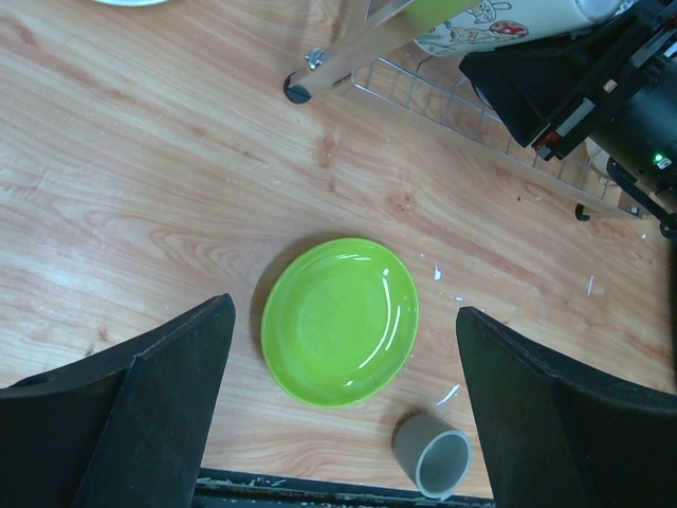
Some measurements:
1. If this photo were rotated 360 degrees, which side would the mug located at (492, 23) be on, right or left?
Right.
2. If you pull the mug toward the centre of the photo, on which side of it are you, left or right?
Left.
